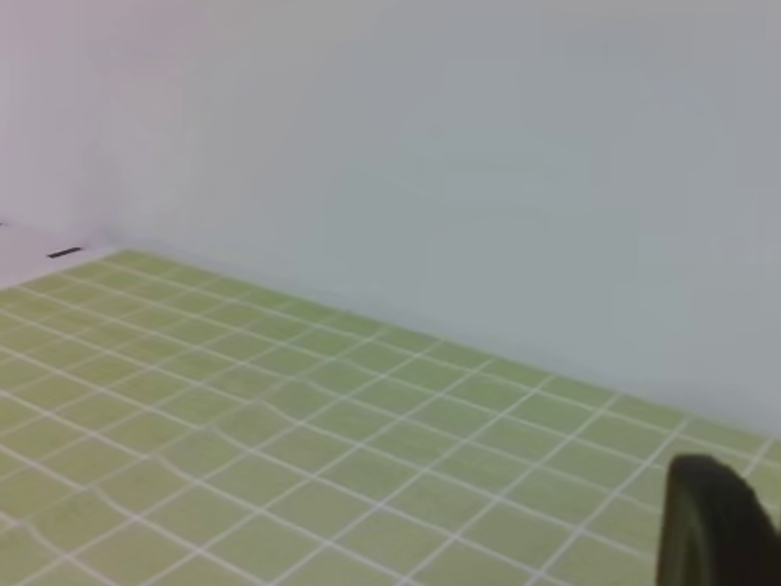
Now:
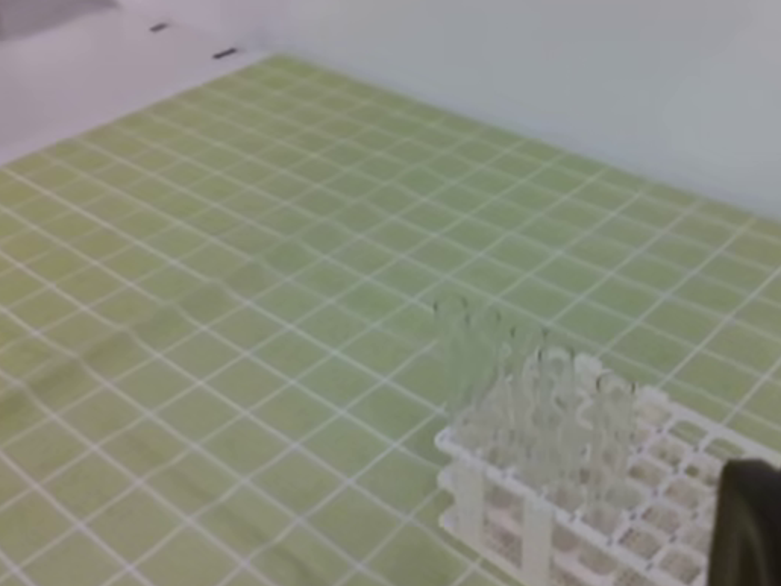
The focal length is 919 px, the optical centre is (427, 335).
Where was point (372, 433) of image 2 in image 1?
out of view
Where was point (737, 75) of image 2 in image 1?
[727, 242]
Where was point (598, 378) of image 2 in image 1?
out of view
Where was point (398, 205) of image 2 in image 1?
[264, 431]
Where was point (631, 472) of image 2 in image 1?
out of view
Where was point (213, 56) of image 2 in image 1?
[47, 256]
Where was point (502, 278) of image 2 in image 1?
[419, 540]
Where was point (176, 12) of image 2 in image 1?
[11, 210]
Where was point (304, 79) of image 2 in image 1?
[156, 276]
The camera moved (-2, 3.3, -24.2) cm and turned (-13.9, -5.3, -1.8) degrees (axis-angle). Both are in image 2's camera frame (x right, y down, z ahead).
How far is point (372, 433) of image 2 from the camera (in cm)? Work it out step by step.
In image 1: out of view, so can't triangulate
Estimated depth ≈ 56.1 cm
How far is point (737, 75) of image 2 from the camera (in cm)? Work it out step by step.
In image 1: (727, 242)
Lens distortion: small
With the camera's turn undone = (727, 242) rotated by (13.9, 5.3, 1.8) degrees = (852, 10)
Parallax in x = 852 - 737 = 115 px
Pixels from centre = 852 - 427 = 425 px
Depth = (focal length · move right - pixels from centre · move ahead) / parallax = (919 · (-2) - 425 · (-24.2)) / 115 = (-1838 - (-10285)) / 115 = 8447 / 115 = 73.5 cm
